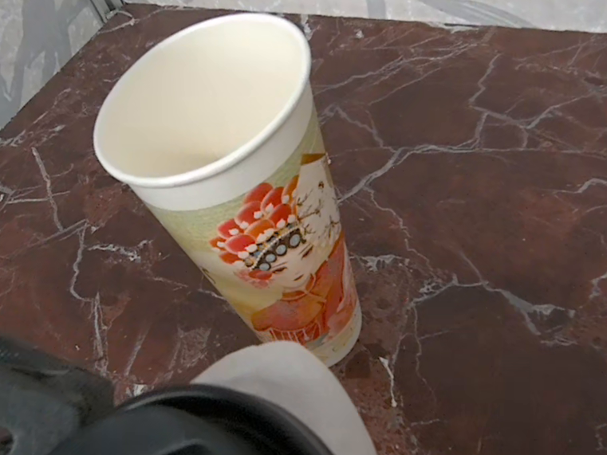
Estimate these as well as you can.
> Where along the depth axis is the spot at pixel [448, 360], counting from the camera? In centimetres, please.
29 centimetres.
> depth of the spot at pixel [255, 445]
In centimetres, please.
It's roughly 10 centimetres from the lens.
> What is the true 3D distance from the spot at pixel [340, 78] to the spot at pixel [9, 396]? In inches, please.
Best guess: 15 inches.
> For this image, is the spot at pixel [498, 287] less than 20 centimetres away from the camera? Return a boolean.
False
